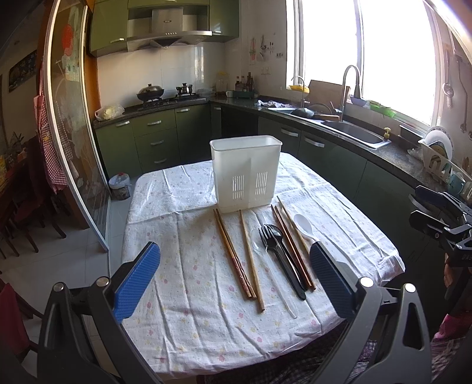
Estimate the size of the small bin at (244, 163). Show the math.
Actual span ~ 16.3 cm
Edge pixels: (245, 136), (252, 206)
Span in pixels = sqrt((252 - 245)**2 + (206 - 136)**2) = 70 px
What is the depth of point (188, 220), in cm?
40.2
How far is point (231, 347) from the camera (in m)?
0.18
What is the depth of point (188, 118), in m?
1.80
